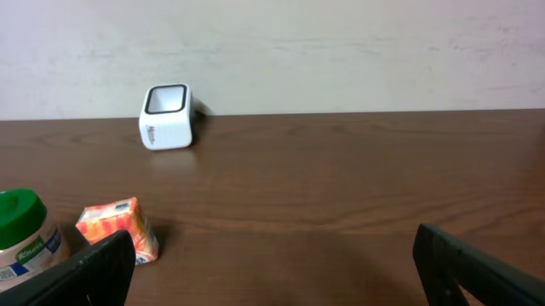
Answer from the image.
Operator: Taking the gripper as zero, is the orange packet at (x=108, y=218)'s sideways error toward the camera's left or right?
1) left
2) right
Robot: 1)
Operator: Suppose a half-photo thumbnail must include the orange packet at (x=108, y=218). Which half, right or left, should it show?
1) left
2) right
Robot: 1)
